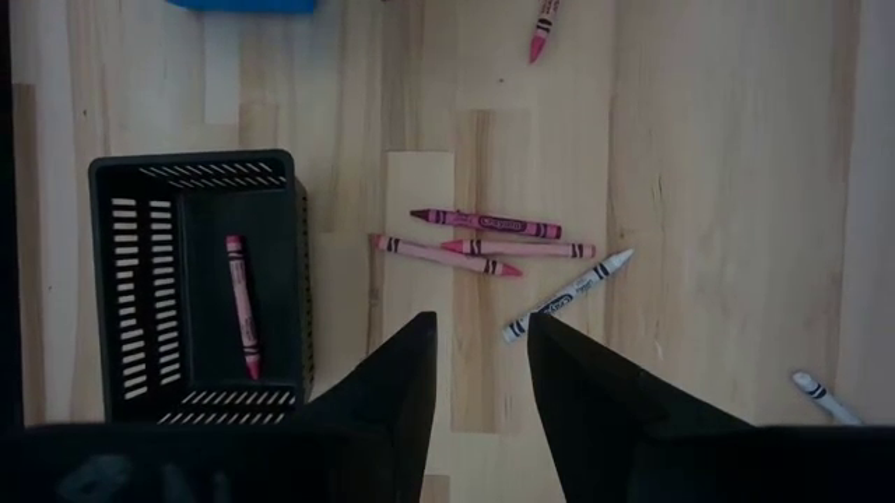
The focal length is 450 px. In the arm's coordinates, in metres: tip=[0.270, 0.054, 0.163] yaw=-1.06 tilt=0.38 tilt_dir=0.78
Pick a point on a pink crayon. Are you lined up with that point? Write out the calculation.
Pink crayon: at (473, 246)
Where the gripper would land: (497, 291)
Gap right in the picture ≈ -0.014 m
Gap up in the picture ≈ 0.028 m
Picture right, in the arm's axes = (cos(yaw), sin(yaw)) = (cos(-1.06), sin(-1.06)) = (0.489, -0.872)
Picture up, in the arm's axes = (-sin(yaw), cos(yaw)) = (0.872, 0.489)
Move = gap right × picture right + gap up × picture up = -0.014 × (0.489, -0.872) + 0.028 × (0.872, 0.489) = (0.018, 0.026) m
Goal = tip + move = (0.270, 0.054) + (0.018, 0.026) = (0.288, 0.080) m
Length of the move = √(0.018² + 0.026²) = 0.032 m
Lined up (within 0.02 m)? 0.032 ≥ 0.02, so no
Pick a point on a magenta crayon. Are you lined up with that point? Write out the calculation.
Magenta crayon: at (455, 218)
Where the gripper would land: (497, 291)
Gap right in the picture ≈ -0.025 m
Gap up in the picture ≈ 0.044 m
Picture right, in the arm's axes = (cos(yaw), sin(yaw)) = (cos(-1.06), sin(-1.06)) = (0.489, -0.872)
Picture up, in the arm's axes = (-sin(yaw), cos(yaw)) = (0.872, 0.489)
Move = gap right × picture right + gap up × picture up = -0.025 × (0.489, -0.872) + 0.044 × (0.872, 0.489) = (0.026, 0.043) m
Goal = tip + move = (0.270, 0.054) + (0.026, 0.043) = (0.296, 0.097) m
Length of the move = √(0.026² + 0.043²) = 0.050 m
Lined up (within 0.02 m)? 0.050 ≥ 0.02, so no
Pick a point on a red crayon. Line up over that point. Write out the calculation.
Red crayon: at (234, 242)
Where the gripper would land: (497, 291)
Gap right in the picture ≈ -0.162 m
Gap up in the picture ≈ 0.030 m
Picture right, in the arm's axes = (cos(yaw), sin(yaw)) = (cos(-1.06), sin(-1.06)) = (0.489, -0.872)
Picture up, in the arm's axes = (-sin(yaw), cos(yaw)) = (0.872, 0.489)
Move = gap right × picture right + gap up × picture up = -0.162 × (0.489, -0.872) + 0.030 × (0.872, 0.489) = (-0.053, 0.156) m
Goal = tip + move = (0.270, 0.054) + (-0.053, 0.156) = (0.217, 0.210) m
Length of the move = √((-0.053)² + 0.156²) = 0.165 m
Lined up already (within 0.02 m)? 0.165 ≥ 0.02, so no
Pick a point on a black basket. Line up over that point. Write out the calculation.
Black basket: at (172, 201)
Where the gripper would land: (497, 291)
Gap right in the picture ≈ -0.204 m
Gap up in the picture ≈ 0.056 m
Picture right, in the arm's axes = (cos(yaw), sin(yaw)) = (cos(-1.06), sin(-1.06)) = (0.489, -0.872)
Picture up, in the arm's axes = (-sin(yaw), cos(yaw)) = (0.872, 0.489)
Move = gap right × picture right + gap up × picture up = -0.204 × (0.489, -0.872) + 0.056 × (0.872, 0.489) = (-0.051, 0.205) m
Goal = tip + move = (0.270, 0.054) + (-0.051, 0.205) = (0.219, 0.259) m
Length of the move = √((-0.051)² + 0.205²) = 0.211 m
Lined up already (within 0.02 m)? 0.211 ≥ 0.02, so no
